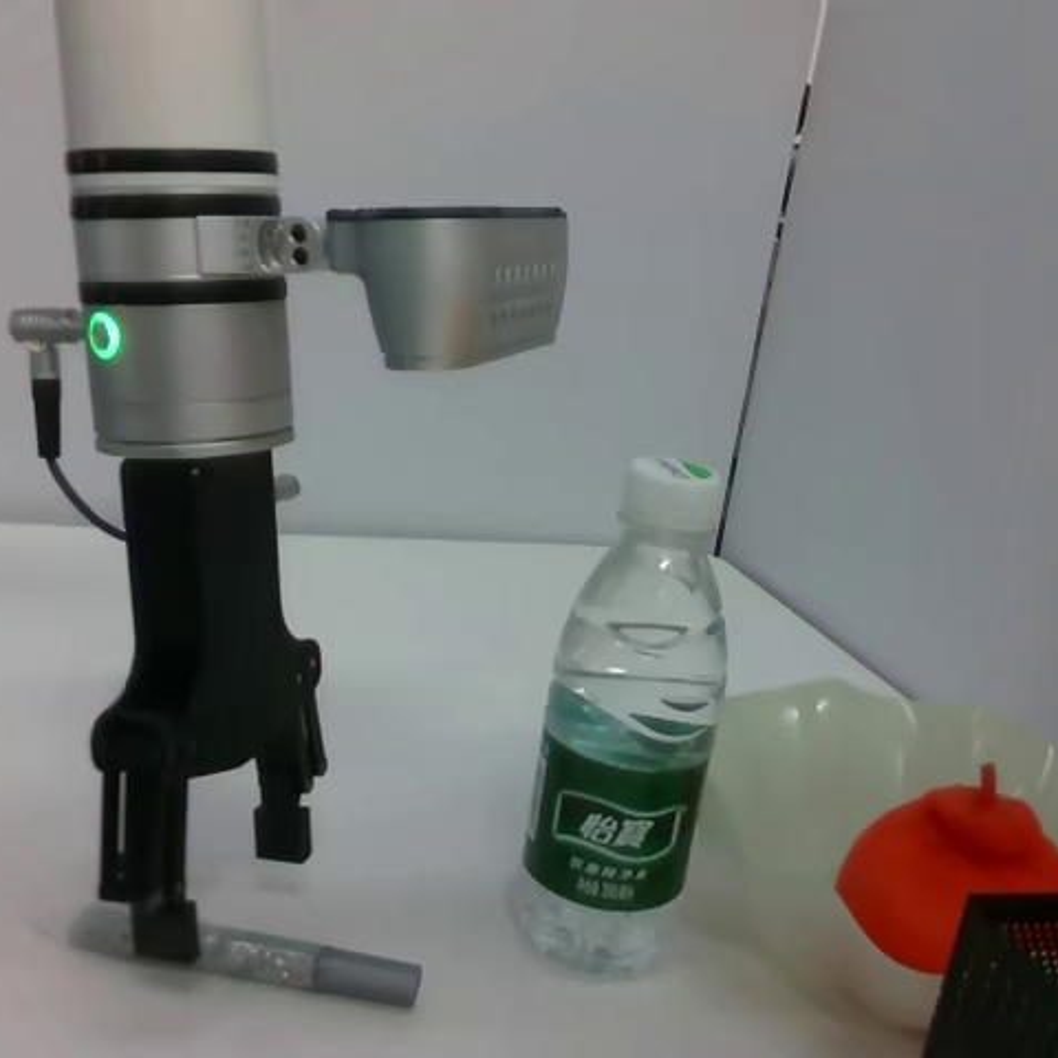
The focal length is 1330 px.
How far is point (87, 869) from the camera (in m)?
0.480
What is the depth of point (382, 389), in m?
0.872
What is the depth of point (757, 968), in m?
0.487
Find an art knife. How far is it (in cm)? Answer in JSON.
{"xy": [252, 953], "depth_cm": 43.0}
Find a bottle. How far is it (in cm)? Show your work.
Location: (618, 728)
Opposite edges: (578, 969), (684, 464)
Size in the image = sqrt((684 - 578)^2 + (969 - 464)^2) = 516 px
Actual size ≈ 17.8 cm
Distance = focal length * actual size / size in the image = 1330 * 17.8 / 516 = 45.9 cm
